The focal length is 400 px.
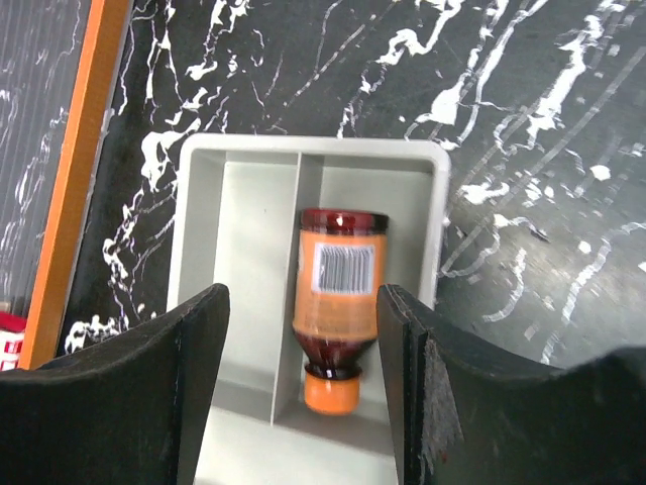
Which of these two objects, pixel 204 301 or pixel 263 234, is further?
pixel 263 234

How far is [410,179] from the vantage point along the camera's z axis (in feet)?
0.701

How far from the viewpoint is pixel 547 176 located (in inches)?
7.59

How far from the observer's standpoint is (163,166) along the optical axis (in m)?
0.265

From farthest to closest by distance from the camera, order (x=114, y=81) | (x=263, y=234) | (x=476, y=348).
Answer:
(x=114, y=81)
(x=263, y=234)
(x=476, y=348)

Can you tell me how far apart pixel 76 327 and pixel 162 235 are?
105mm

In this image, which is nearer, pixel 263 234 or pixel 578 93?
pixel 578 93

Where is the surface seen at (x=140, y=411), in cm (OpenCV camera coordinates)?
(-3.4, 3.0, 7.2)

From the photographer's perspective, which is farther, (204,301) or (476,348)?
(204,301)

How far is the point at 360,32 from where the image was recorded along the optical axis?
0.728 feet

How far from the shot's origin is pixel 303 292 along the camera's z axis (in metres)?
0.190

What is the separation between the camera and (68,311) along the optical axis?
29.5cm

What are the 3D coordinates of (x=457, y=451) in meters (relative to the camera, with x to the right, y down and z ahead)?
(0.024, 0.036, 0.070)

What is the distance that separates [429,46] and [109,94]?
0.216 m

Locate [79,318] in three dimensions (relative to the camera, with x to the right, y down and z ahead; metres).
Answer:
(-0.181, 0.054, 0.291)

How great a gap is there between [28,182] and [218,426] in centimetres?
23.6

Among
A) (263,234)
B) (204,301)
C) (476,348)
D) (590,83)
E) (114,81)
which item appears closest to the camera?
(476,348)

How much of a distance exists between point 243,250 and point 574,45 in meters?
0.204

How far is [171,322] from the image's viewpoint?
99 mm

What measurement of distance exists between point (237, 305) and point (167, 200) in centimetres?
8.6

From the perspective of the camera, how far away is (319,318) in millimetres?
183

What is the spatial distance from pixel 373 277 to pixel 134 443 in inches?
5.12

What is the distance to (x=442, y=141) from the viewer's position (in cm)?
20.8
